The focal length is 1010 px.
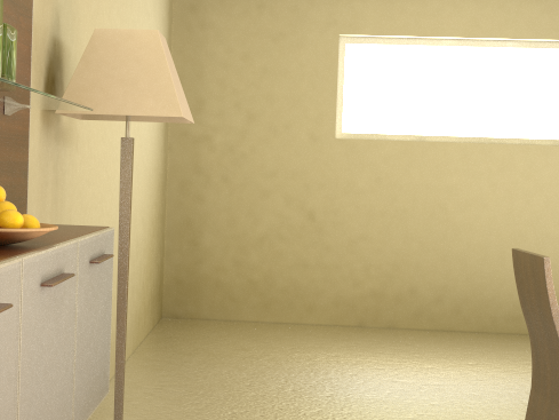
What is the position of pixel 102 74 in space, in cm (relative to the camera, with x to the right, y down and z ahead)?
(-69, -52, 390)

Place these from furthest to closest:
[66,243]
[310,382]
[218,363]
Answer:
[218,363] > [310,382] > [66,243]

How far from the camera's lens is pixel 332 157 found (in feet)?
27.4

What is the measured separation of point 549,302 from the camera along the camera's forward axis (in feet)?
10.2

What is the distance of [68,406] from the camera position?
274 cm

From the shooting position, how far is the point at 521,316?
27.5ft

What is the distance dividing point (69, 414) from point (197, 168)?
566 cm

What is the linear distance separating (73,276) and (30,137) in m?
1.27

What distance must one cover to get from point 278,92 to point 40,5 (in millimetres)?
4601

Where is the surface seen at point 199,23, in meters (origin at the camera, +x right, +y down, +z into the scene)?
(-0.66, -1.53, 8.30)

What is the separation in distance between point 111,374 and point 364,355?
1993mm

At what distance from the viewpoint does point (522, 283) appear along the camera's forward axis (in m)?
3.38

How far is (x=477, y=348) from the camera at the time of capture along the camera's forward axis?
761cm

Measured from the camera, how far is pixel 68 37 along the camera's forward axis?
4319 millimetres

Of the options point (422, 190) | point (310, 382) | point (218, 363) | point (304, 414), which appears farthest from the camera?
point (422, 190)

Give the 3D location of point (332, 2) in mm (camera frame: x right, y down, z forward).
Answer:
(422, -1681, 8290)

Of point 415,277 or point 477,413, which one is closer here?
point 477,413

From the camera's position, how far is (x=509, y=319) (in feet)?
27.5

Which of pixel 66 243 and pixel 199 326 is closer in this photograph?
pixel 66 243

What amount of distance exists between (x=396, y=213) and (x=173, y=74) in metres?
4.59

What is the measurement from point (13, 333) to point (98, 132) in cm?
311

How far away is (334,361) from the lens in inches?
268

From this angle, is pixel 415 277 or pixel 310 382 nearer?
pixel 310 382
